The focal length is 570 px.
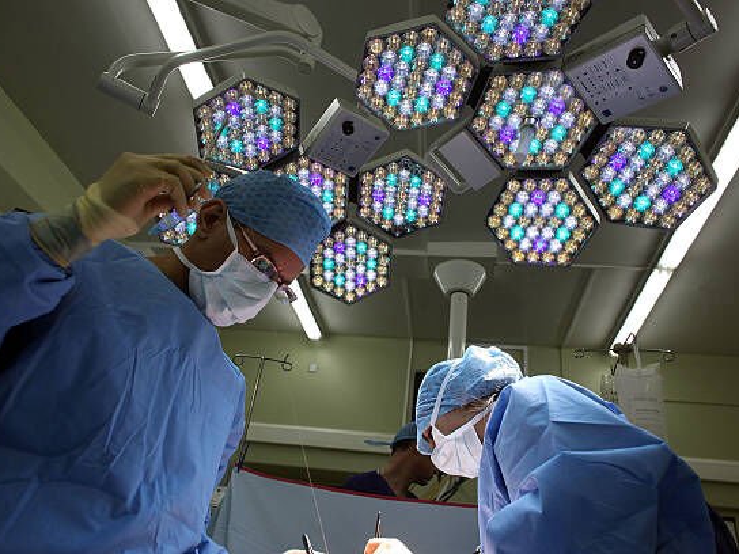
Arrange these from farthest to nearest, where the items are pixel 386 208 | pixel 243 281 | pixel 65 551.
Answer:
pixel 386 208 > pixel 243 281 > pixel 65 551

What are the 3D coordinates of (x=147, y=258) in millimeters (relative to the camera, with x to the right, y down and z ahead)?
(-481, -40, 1241)

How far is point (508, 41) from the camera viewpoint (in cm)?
163

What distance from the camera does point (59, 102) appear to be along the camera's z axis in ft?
8.73

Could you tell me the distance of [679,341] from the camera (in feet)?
12.5

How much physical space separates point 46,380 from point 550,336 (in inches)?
141

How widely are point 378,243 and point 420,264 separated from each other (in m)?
0.43

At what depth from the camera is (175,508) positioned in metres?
0.96

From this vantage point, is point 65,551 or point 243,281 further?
point 243,281

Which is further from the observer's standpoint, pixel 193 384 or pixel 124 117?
pixel 124 117

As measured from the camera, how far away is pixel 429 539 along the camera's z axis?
89.8 inches

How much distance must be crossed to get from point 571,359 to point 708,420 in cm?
92

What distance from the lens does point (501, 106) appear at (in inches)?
71.9

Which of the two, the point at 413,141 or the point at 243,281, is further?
the point at 413,141

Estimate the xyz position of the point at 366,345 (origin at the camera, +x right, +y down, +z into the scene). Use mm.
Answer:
(-25, 514, 4274)

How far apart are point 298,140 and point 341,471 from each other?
2510mm

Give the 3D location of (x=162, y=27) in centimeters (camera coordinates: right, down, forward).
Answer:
(-74, -90, 206)

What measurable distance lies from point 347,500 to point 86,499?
1.65 metres

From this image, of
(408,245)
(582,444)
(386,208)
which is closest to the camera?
(582,444)

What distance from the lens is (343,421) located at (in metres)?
3.98

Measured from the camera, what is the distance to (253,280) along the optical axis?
4.29ft

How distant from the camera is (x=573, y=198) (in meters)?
2.05

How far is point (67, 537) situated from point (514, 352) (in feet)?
11.9
